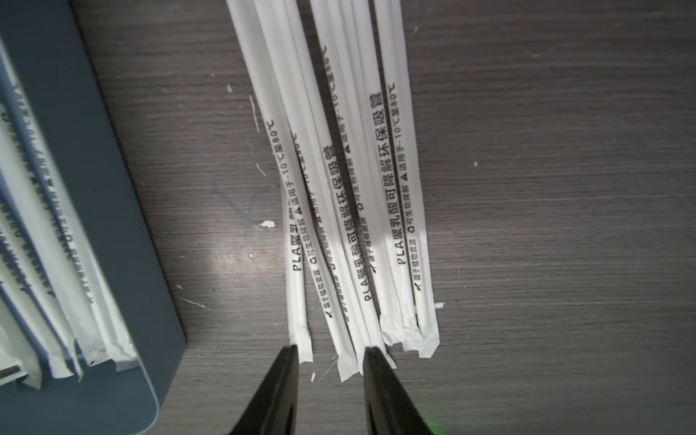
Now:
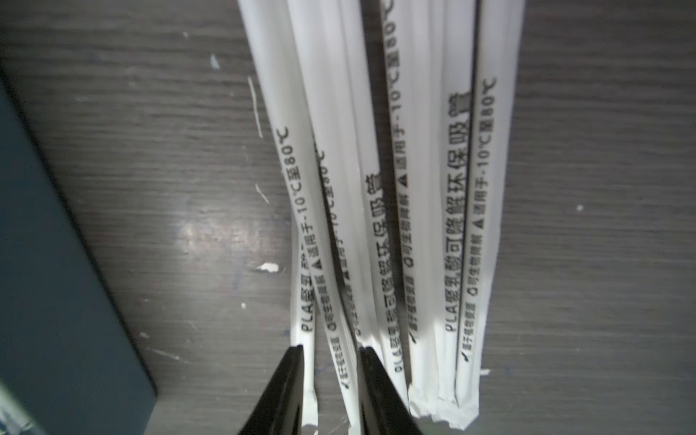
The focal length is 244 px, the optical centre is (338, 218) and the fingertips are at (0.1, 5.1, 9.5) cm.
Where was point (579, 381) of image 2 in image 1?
[517, 309]
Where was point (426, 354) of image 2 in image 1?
[387, 284]
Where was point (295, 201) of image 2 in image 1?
[280, 166]
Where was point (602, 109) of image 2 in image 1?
[470, 97]
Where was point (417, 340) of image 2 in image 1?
[378, 271]
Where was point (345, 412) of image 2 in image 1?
[334, 350]
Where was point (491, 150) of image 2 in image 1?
[400, 126]
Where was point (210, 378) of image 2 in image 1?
[227, 324]
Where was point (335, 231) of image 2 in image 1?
[308, 187]
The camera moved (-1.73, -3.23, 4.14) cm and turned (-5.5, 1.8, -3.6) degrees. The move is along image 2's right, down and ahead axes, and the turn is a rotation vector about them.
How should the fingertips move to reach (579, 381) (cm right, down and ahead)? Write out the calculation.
Same point in image 1: (517, 309)
Lens distortion: small
Corrected for the turn = (517, 309) rotated by (5.5, -1.8, 3.6) degrees = (495, 292)
Shift in y = 292 - 381 = -89 px
Pixels from centre = 292 - 218 = 74 px
Depth = (focal length * move down - pixels from centre * move ahead) / shift = (244 * (-3.23) - 74 * 4.14) / (-89) = (-788.12 - 306.36) / (-89) = -1094.48 / (-89) = 12.3 cm
Right of the camera: about 12.2 cm
Down from the camera: about 7.7 cm
Offset = (right, down, depth) - fingertips = (12.2, 7.7, 12.3) - (0.1, 5.1, 9.5) = (12.1, 2.6, 2.8) cm
Would closing now pinch that exact spot? no
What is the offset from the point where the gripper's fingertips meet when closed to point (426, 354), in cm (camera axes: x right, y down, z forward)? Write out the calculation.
Same point in image 1: (387, 284)
Lens distortion: small
Corrected for the turn = (387, 284) rotated by (5.5, -1.8, 3.6) degrees = (375, 262)
Shift in y = 262 - 354 = -92 px
Pixels from centre = 262 - 218 = 44 px
Depth = (focal length * move down - pixels from centre * move ahead) / shift = (244 * (-3.23) - 44 * 4.14) / (-92) = (-788.12 - 182.16) / (-92) = -970.28 / (-92) = 10.5 cm
Right of the camera: about 3.8 cm
Down from the camera: about 5.5 cm
Offset = (right, down, depth) - fingertips = (3.8, 5.5, 10.5) - (0.1, 5.1, 9.5) = (3.7, 0.4, 1.0) cm
Would closing now pinch that exact spot? maybe
